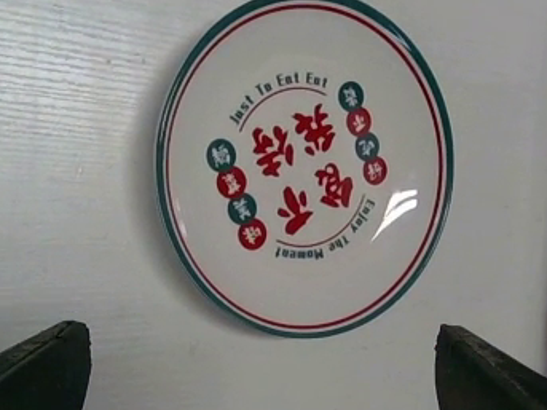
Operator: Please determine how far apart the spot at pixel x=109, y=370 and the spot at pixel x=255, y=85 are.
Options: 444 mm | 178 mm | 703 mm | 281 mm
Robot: 178 mm
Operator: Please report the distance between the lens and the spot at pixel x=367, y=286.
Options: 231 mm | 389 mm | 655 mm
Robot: 389 mm
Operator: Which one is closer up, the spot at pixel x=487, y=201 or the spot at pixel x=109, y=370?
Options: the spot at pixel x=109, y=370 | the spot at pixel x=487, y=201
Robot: the spot at pixel x=109, y=370
